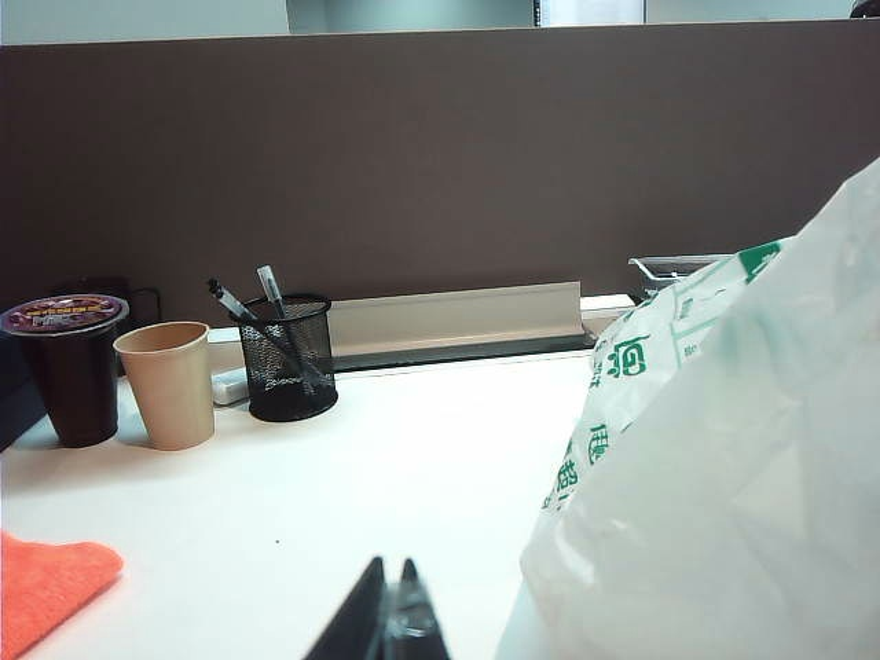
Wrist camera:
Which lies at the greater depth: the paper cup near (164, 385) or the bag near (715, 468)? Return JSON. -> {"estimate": "paper cup"}
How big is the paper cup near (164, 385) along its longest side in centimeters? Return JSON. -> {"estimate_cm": 11.0}
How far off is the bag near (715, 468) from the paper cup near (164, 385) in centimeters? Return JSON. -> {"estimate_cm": 42.4}
